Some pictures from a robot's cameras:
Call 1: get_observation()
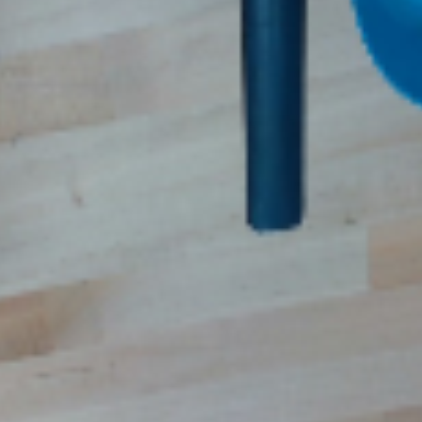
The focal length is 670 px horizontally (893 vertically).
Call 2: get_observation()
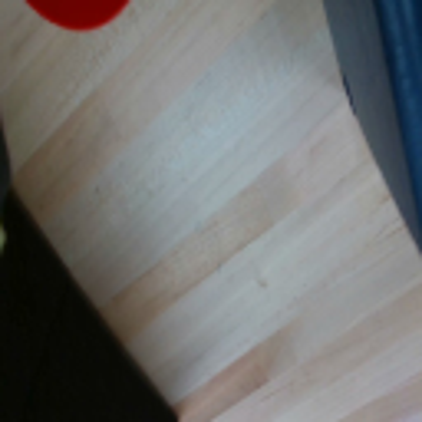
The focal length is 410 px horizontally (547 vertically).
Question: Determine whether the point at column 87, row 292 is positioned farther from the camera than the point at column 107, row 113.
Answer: yes

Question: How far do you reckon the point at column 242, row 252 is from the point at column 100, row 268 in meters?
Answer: 0.116

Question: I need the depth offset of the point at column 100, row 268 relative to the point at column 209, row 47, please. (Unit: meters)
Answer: 0.066

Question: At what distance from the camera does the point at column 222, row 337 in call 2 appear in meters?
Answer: 0.363

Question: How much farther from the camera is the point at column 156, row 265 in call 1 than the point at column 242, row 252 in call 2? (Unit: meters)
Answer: 0.066

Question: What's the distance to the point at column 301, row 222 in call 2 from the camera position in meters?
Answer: 0.319

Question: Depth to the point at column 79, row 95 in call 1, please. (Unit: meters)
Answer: 0.349

